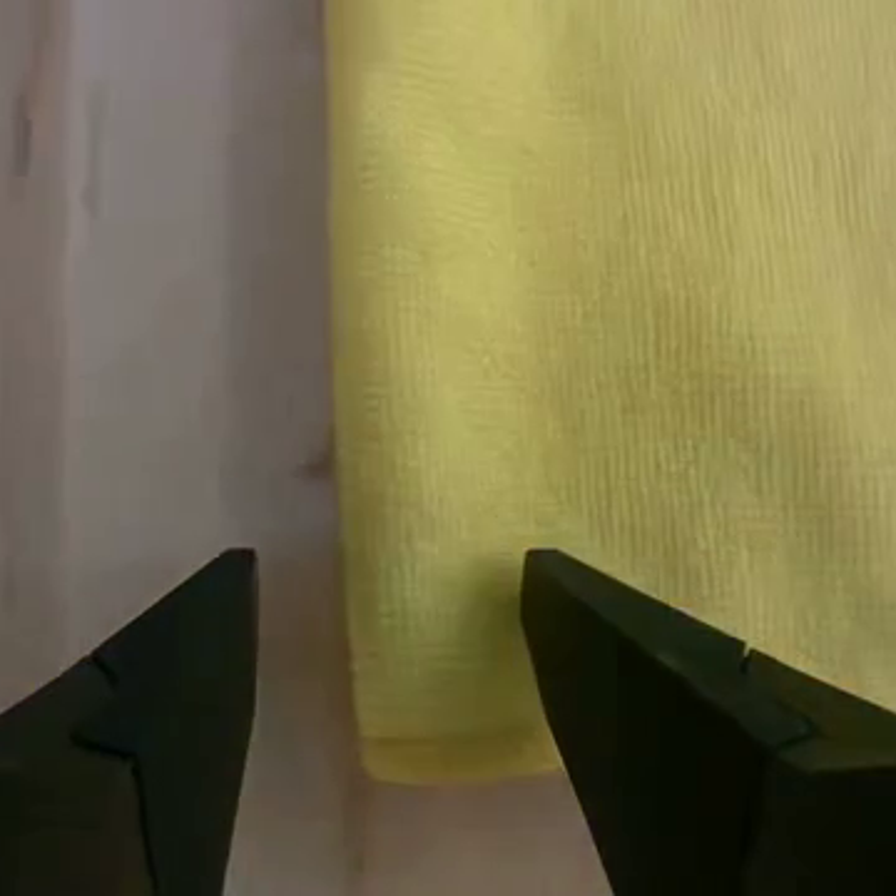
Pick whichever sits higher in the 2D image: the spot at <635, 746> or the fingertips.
The fingertips.
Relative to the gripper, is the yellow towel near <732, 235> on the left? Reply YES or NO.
NO.
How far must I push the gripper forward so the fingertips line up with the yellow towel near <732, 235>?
3.1 cm.
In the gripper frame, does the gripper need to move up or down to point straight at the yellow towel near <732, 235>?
Up.
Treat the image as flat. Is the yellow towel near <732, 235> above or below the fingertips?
Above.
